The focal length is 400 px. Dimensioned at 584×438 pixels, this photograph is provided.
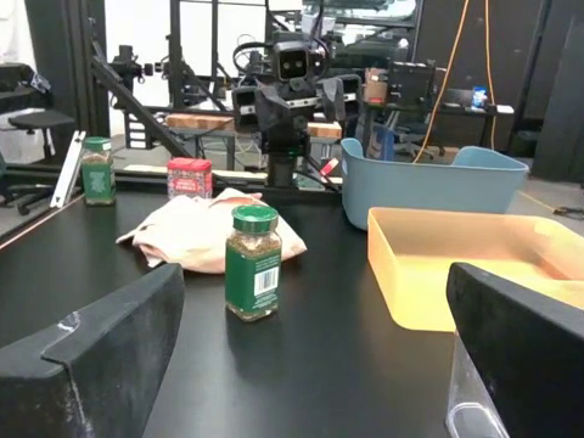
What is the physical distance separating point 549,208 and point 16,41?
4233 millimetres

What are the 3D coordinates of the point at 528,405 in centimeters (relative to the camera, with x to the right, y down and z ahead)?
(4.7, 3.7, 7.8)

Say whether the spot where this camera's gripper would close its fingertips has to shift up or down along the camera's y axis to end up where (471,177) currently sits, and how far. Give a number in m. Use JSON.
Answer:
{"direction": "up", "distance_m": 0.079}

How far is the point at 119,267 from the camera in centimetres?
47.0

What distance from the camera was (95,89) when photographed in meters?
0.711

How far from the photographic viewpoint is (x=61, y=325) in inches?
2.72

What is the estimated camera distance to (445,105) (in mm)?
3834

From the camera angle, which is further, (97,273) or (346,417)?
(97,273)

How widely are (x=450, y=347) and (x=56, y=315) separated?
377 millimetres

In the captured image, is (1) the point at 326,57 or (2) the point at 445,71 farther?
(2) the point at 445,71

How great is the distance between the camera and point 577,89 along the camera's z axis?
368.9 cm

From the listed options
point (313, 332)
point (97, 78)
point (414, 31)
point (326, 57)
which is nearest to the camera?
point (313, 332)

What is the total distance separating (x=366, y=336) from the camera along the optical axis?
0.375 metres

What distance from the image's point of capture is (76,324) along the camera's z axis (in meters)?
0.069

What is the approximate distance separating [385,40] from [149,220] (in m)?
3.853

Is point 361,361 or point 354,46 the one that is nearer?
point 361,361

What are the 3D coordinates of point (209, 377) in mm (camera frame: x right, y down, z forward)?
(-66, 128, 316)

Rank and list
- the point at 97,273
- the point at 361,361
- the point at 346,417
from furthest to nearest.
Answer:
1. the point at 97,273
2. the point at 361,361
3. the point at 346,417

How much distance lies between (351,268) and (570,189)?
14.229 ft

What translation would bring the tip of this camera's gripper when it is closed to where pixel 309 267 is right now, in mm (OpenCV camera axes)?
(13, 42, 385)

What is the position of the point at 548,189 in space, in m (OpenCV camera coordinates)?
(2.507, -0.292, 3.855)

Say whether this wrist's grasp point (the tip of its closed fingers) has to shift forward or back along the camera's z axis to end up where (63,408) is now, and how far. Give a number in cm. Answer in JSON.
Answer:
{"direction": "back", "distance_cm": 5.3}

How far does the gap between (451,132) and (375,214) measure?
4.019m

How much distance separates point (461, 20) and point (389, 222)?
3990 millimetres

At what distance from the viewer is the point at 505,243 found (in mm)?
545

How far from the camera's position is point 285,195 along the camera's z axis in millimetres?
743

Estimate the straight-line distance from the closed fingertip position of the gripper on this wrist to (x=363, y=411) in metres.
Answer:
0.226
